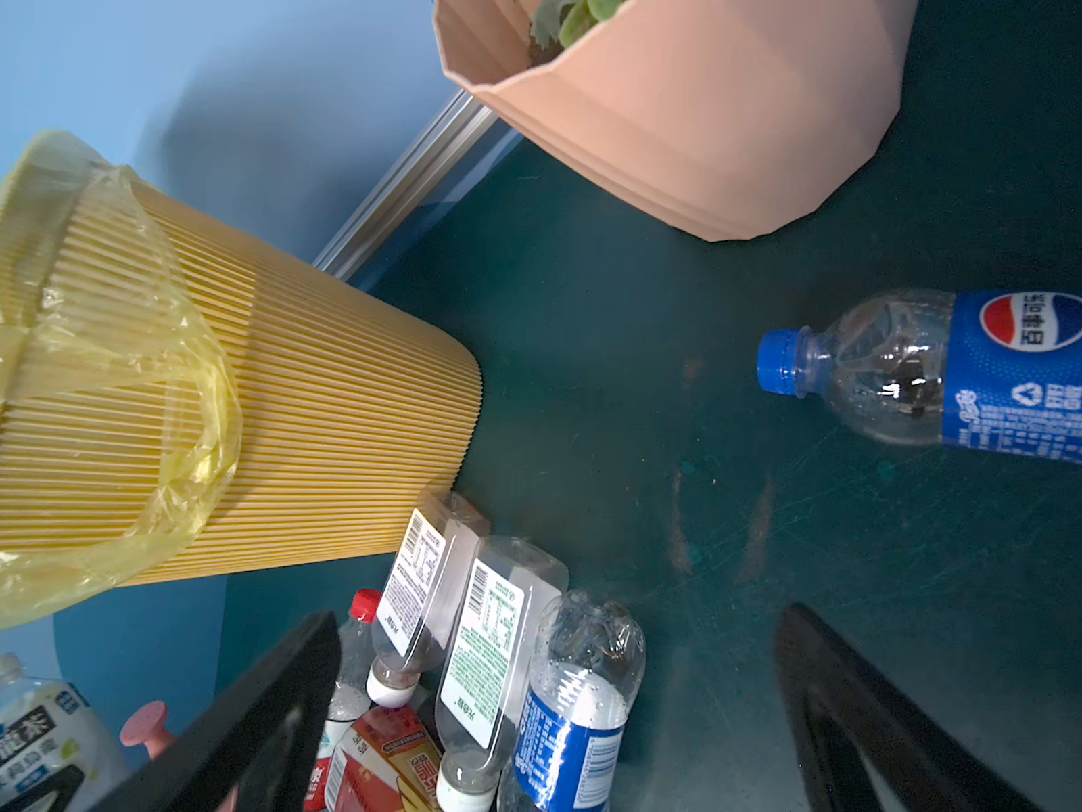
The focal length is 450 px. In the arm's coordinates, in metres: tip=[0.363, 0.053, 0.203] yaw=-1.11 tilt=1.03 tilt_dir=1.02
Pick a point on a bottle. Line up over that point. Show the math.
Bottle: pixel (1030, 373)
Going straight down, the gripper lands at: (785, 579)
Offset right in the image: about 0.101 m
Offset up in the image: about 0.064 m
Image right, in the arm's axes = (cos(yaw), sin(yaw)) = (cos(-1.11), sin(-1.11)) = (0.445, -0.896)
Image up, in the arm's axes = (-sin(yaw), cos(yaw)) = (0.896, 0.445)
Move = offset right * image right + offset up * image up = 0.101 * (0.445, -0.896) + 0.064 * (0.896, 0.445) = (0.102, -0.062) m
Goal = tip + move = (0.363, 0.053) + (0.102, -0.062) = (0.465, -0.009) m
Length of the move = sqrt(0.102^2 + (-0.062)^2) = 0.119 m
Lined up before moving (within 0.02 m)? 0.119 >= 0.02, so no
